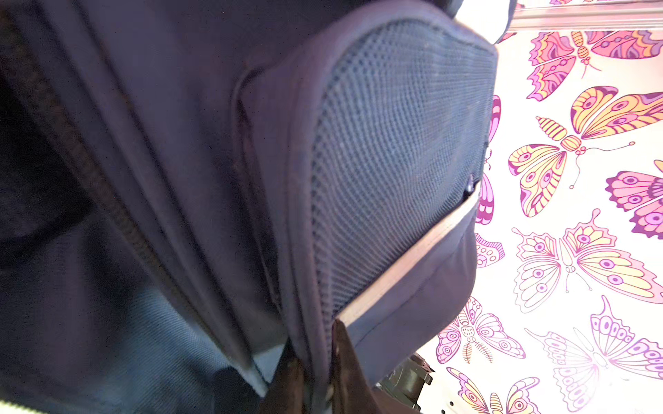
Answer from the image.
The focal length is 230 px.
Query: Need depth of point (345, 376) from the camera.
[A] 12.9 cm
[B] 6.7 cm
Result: [B]
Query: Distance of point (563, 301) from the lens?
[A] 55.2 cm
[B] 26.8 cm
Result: [A]
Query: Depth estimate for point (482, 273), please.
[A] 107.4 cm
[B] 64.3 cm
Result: [B]
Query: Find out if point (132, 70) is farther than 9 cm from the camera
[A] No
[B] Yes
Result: [A]
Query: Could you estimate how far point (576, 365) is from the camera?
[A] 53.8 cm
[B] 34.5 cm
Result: [A]
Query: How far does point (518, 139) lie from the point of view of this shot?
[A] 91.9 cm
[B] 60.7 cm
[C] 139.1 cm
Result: [B]
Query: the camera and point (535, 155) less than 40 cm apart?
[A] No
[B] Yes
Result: [A]
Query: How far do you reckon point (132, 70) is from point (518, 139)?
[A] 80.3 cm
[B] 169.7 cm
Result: [A]
